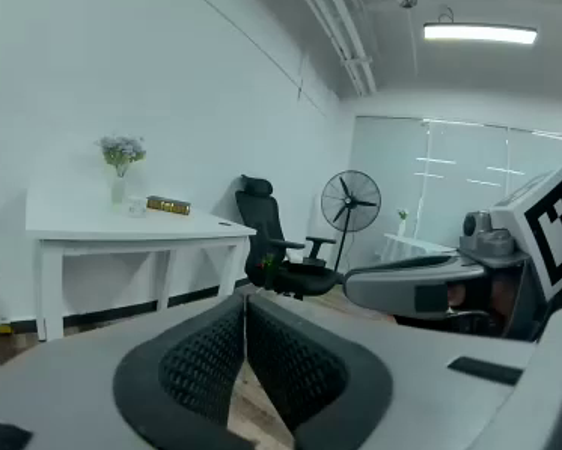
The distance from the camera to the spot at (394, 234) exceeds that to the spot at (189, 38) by 215 cm.
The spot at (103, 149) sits 78 cm from the camera.
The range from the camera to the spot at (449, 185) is 292 cm.
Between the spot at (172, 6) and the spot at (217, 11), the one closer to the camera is the spot at (172, 6).
